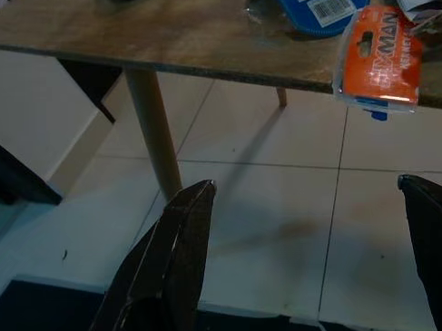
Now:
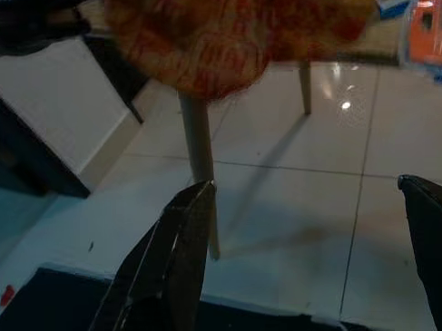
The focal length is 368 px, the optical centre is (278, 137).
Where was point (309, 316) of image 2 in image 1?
[288, 317]
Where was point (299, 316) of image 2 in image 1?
[277, 317]
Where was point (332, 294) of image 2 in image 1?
[310, 293]
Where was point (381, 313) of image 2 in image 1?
[359, 310]
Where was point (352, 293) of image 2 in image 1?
[330, 291]
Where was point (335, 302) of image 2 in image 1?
[313, 301]
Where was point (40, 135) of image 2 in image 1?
[1, 143]
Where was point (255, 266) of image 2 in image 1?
[233, 267]
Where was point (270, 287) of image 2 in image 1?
[249, 288]
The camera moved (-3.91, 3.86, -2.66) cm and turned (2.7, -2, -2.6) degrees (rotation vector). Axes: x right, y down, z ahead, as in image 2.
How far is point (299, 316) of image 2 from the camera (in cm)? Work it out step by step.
In image 1: (277, 317)
Lens distortion: small
Corrected for the turn = (277, 317) rotated by (-2.7, 2, 2.6) degrees = (281, 339)
Disparity in y = 339 − 316 = 23 px
Pixels from centre = 339 − 137 = 202 px
Depth = (focal length × move down − pixels from centre × move ahead) ÷ disparity = (368 × 3.86 − 202 × (-2.66)) ÷ 23 = (1420.48 − (-537.32)) ÷ 23 = 1957.8 ÷ 23 = 85.1 cm
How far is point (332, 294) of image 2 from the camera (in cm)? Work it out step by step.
In image 1: (310, 293)
Lens distortion: small
Corrected for the turn = (310, 293) rotated by (-2.7, 2, 2.6) degrees = (316, 316)
Disparity in y = 316 − 294 = 22 px
Pixels from centre = 316 − 137 = 179 px
Depth = (focal length × move down − pixels from centre × move ahead) ÷ disparity = (368 × 3.86 − 179 × (-2.66)) ÷ 22 = (1420.48 − (-476.14)) ÷ 22 = 1896.62 ÷ 22 = 86.2 cm
